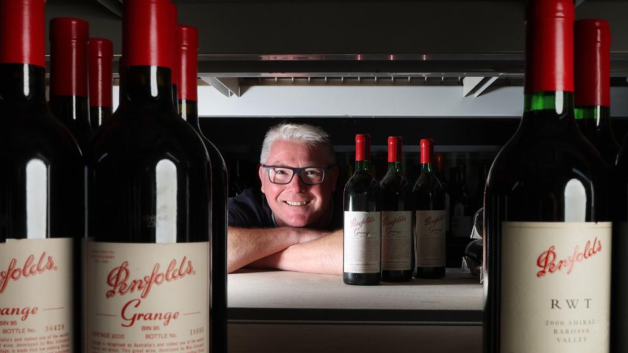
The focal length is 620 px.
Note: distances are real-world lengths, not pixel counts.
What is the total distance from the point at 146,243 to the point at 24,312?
0.08 m

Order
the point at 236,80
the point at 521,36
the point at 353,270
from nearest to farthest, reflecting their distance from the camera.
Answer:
the point at 521,36 < the point at 353,270 < the point at 236,80

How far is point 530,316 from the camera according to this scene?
0.36 m

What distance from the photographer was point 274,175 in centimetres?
202

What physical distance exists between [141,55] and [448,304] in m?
0.61

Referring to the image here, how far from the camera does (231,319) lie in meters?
0.81

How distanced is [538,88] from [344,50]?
0.23 metres

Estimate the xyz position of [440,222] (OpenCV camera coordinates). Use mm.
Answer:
(248, 90, 1219)

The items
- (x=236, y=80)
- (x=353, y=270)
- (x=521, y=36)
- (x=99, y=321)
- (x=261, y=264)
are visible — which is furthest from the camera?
(x=236, y=80)

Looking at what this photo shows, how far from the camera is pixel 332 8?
57 centimetres

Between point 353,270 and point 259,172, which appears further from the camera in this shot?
point 259,172

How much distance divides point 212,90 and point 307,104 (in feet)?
1.07

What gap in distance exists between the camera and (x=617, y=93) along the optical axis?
2.01m

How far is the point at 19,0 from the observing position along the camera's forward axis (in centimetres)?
37

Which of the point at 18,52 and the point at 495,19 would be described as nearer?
the point at 18,52

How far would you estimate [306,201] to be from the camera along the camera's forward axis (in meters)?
2.02

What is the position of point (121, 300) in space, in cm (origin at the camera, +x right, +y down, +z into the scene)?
(-11, 7, 36)

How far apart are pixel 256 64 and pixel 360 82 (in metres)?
1.15

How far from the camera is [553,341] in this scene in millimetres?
361

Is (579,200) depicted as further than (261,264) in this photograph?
No

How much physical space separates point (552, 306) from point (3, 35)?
36 centimetres

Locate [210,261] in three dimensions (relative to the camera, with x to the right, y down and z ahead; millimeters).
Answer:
(-69, 57, 417)

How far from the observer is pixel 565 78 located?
14.9 inches
